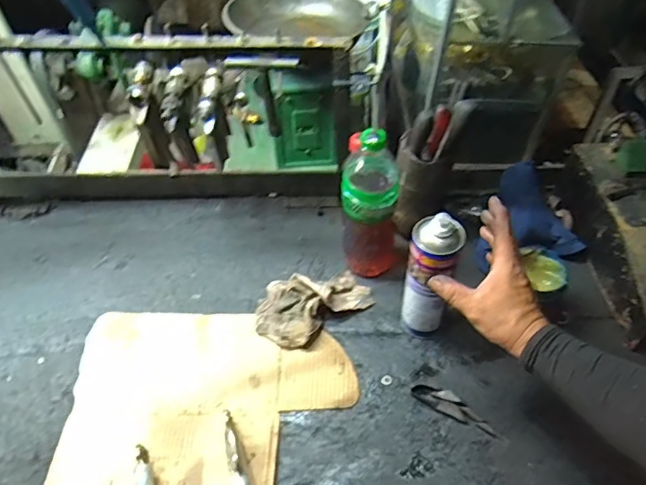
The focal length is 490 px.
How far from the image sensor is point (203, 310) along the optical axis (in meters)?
0.786

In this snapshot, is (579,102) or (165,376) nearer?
(165,376)

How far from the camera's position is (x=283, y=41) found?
65.3 centimetres

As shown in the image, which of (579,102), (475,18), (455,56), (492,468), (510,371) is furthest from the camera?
(579,102)

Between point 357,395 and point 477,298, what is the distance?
242 millimetres

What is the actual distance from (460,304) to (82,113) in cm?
102.0

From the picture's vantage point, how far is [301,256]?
33.09 inches

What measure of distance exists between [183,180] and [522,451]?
719mm

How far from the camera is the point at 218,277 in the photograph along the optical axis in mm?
821

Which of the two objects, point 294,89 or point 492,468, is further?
point 294,89

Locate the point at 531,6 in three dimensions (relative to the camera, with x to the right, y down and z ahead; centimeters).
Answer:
(35.7, -40.4, 80.7)

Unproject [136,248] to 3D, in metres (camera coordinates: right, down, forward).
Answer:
(-0.312, 0.009, 0.871)

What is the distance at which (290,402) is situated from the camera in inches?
26.84

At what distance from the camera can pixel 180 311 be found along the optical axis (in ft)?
2.577

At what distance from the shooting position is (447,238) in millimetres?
592

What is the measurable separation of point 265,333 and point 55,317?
324mm

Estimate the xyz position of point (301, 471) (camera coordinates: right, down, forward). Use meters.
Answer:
(-0.026, 0.290, 0.637)

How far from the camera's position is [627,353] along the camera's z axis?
70.1 cm

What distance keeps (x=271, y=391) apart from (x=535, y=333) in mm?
361

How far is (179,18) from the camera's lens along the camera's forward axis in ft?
8.613

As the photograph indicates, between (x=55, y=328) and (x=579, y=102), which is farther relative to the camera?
(x=579, y=102)

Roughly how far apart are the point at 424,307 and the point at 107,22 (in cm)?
90.2

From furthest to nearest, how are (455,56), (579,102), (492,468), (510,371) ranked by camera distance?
(579,102) > (455,56) > (510,371) > (492,468)
